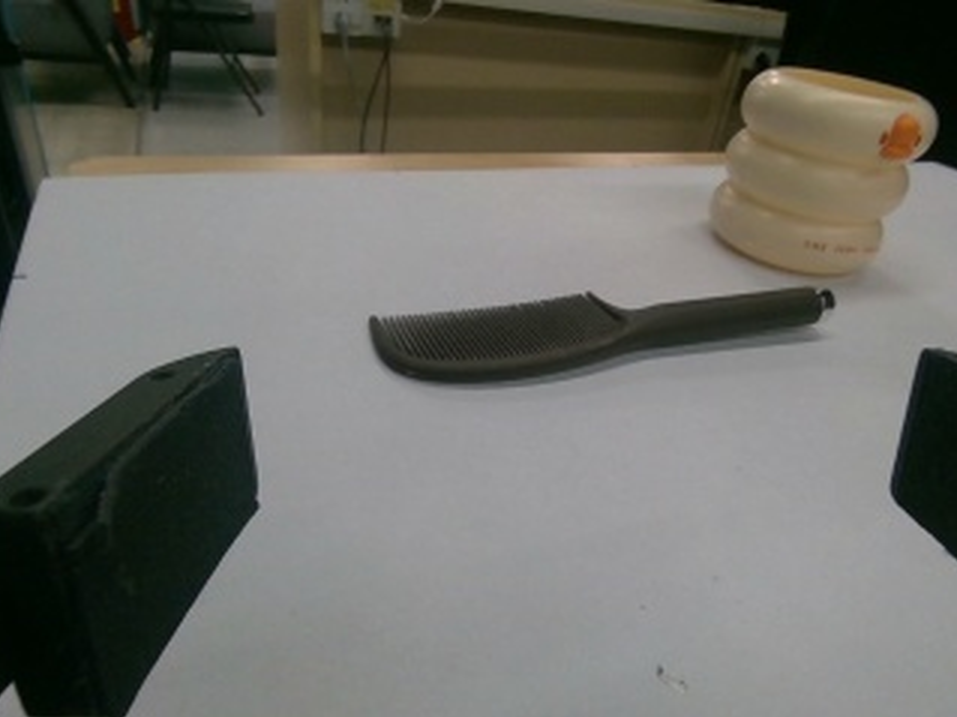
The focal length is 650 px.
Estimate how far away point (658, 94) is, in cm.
181.3
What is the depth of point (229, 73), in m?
3.49
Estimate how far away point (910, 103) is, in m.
0.33
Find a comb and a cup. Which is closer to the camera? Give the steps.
Comb: pixel (589, 325), depth ≈ 27.7 cm
Cup: pixel (817, 169), depth ≈ 34.9 cm
Compare the depths: 27.7 < 34.9
Closer to the camera: comb
